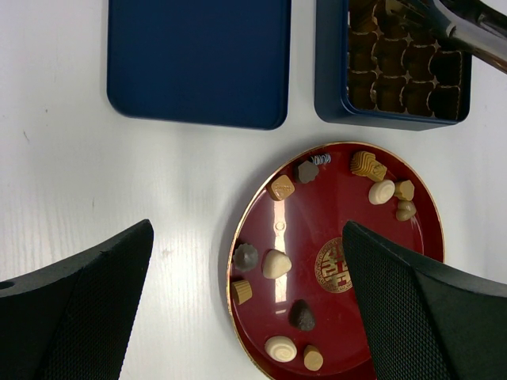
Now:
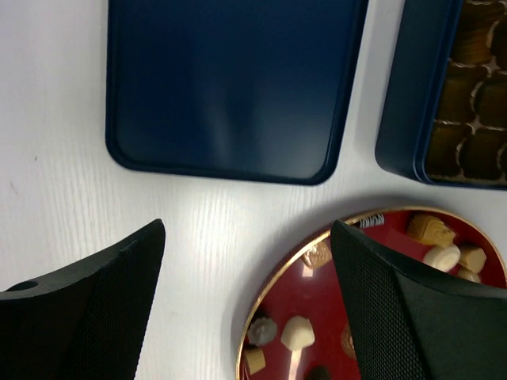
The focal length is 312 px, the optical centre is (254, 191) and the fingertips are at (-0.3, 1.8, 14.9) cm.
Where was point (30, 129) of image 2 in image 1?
[43, 87]
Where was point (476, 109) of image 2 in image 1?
[375, 61]
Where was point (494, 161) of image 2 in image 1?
[398, 101]
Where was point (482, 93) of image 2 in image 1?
[377, 51]
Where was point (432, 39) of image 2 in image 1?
[337, 16]
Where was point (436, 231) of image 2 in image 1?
[371, 164]
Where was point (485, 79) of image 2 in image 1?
[376, 41]
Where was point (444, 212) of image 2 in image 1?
[374, 146]
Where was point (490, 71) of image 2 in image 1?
[378, 35]
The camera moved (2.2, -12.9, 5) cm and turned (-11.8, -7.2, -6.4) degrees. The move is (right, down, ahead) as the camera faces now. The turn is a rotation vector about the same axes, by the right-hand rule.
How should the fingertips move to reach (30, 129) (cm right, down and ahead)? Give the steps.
In image 1: (43, 87)
Lens distortion: small
Corrected for the turn = (43, 87) rotated by (11.8, 7.2, 6.4) degrees = (95, -2)
Disparity in y = -2 - 129 = -131 px
Pixels from centre = -2 - 191 = -193 px
Depth = (focal length * move down - pixels from centre * move ahead) / disparity = (312 * (-12.9) - (-193) * 5) / (-131) = (-4024.8 - (-965)) / (-131) = -3059.8 / (-131) = 23.4 cm
Right of the camera ~ -17.0 cm
Down from the camera ~ -4.7 cm
Offset = (right, down, depth) - fingertips = (-17.0, -4.7, 23.4) - (-0.3, 1.8, 14.9) = (-16.7, -6.5, 8.5) cm
Between the fingers? no
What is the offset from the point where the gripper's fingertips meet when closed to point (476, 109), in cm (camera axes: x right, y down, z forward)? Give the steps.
In image 1: (375, 61)
Lens distortion: small
Corrected for the turn = (375, 61) rotated by (11.8, 7.2, 6.4) degrees = (462, -15)
Disparity in y = -15 - 109 = -124 px
Pixels from centre = -15 - 191 = -206 px
Depth = (focal length * move down - pixels from centre * move ahead) / disparity = (312 * (-12.9) - (-206) * 5) / (-124) = (-4024.8 - (-1030)) / (-124) = -2994.8 / (-124) = 24.2 cm
Right of the camera ~ 17.5 cm
Down from the camera ~ -6.4 cm
Offset = (right, down, depth) - fingertips = (17.5, -6.4, 24.2) - (-0.3, 1.8, 14.9) = (17.8, -8.2, 9.3) cm
Between the fingers? no
